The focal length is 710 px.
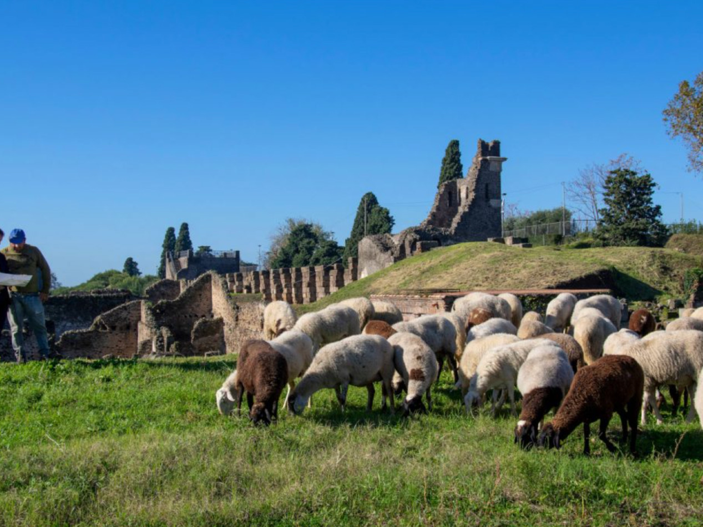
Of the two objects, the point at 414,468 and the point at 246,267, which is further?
the point at 246,267

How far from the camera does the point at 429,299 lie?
45.8ft

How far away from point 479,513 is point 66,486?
9.86ft

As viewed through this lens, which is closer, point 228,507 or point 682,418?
point 228,507

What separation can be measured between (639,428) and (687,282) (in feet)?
34.0

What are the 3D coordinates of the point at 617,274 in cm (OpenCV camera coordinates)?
(651, 28, 1725)

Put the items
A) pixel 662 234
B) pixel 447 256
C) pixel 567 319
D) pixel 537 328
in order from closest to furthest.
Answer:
pixel 537 328 < pixel 567 319 < pixel 447 256 < pixel 662 234

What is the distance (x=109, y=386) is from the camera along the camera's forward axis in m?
8.43

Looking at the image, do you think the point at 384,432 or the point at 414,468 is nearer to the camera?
the point at 414,468

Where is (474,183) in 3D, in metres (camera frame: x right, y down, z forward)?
(6.35, -4.15, 36.61)

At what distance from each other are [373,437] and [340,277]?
1907cm

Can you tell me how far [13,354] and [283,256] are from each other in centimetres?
4484

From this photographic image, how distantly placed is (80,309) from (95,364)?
23.6 metres

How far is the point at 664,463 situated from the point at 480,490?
1766 millimetres

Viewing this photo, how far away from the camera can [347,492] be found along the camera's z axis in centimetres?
512

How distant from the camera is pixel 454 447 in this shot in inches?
238

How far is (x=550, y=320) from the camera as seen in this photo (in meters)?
12.0

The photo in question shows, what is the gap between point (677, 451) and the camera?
20.3ft

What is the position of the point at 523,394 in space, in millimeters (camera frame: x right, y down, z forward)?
(1602, 1216, 6574)

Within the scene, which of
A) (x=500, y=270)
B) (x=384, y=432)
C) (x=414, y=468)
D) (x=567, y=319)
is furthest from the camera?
(x=500, y=270)

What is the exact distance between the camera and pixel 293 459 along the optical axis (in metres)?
5.75

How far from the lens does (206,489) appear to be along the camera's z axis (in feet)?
17.1

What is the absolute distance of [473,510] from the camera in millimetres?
4958
